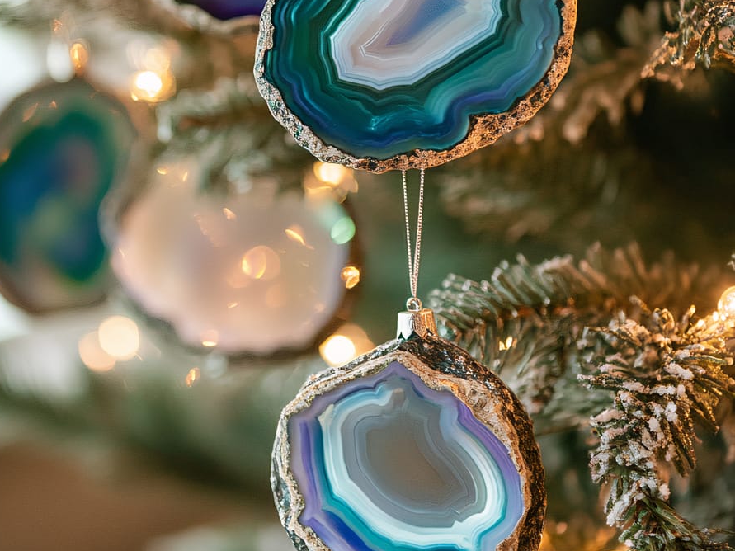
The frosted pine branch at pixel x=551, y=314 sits 38 cm from the camera.
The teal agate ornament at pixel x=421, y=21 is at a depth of 35 cm.
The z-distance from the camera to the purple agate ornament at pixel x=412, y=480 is 36 cm.
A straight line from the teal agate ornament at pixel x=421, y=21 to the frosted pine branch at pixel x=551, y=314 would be 8 cm long.
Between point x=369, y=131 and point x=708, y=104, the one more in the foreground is point x=369, y=131.
